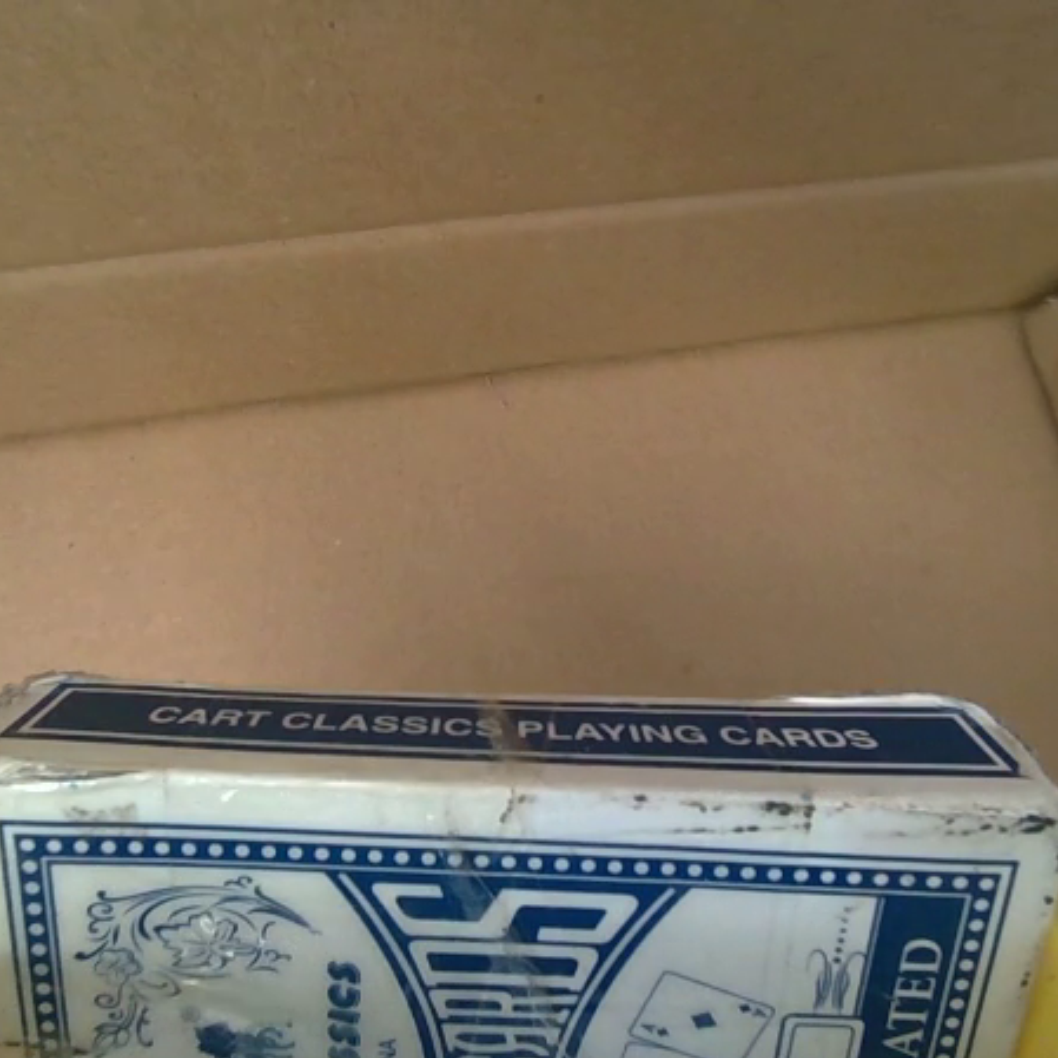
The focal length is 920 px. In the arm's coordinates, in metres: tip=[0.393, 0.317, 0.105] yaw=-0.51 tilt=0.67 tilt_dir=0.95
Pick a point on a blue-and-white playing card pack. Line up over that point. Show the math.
Blue-and-white playing card pack: pixel (250, 908)
Spot straight below the gripper: (487, 915)
Offset right in the image ≈ -0.020 m
Offset up in the image ≈ 0.004 m
Image right, in the arm's axes = (cos(yaw), sin(yaw)) = (cos(-0.51), sin(-0.51)) = (0.873, -0.488)
Image up, in the arm's axes = (-sin(yaw), cos(yaw)) = (0.488, 0.873)
Move = offset right * image right + offset up * image up = -0.020 * (0.873, -0.488) + 0.004 * (0.488, 0.873) = (-0.016, 0.013) m
Target = tip + move = (0.393, 0.317) + (-0.016, 0.013) = (0.377, 0.330) m
Distance to move = sqrt((-0.016)^2 + 0.013^2) = 0.021 m
Lined up already (within 0.02 m)? 0.021 >= 0.02, so no
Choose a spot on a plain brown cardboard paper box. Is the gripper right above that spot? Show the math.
Plain brown cardboard paper box: pixel (790, 328)
Spot straight below the gripper: (487, 915)
Offset right in the image ≈ 0.074 m
Offset up in the image ≈ 0.106 m
Image right, in the arm's axes = (cos(yaw), sin(yaw)) = (cos(-0.51), sin(-0.51)) = (0.873, -0.488)
Image up, in the arm's axes = (-sin(yaw), cos(yaw)) = (0.488, 0.873)
Move = offset right * image right + offset up * image up = 0.074 * (0.873, -0.488) + 0.106 * (0.488, 0.873) = (0.116, 0.056) m
Target = tip + move = (0.393, 0.317) + (0.116, 0.056) = (0.509, 0.373) m
Distance to move = sqrt(0.116^2 + 0.056^2) = 0.129 m
Lined up (within 0.02 m)? 0.129 >= 0.02, so no
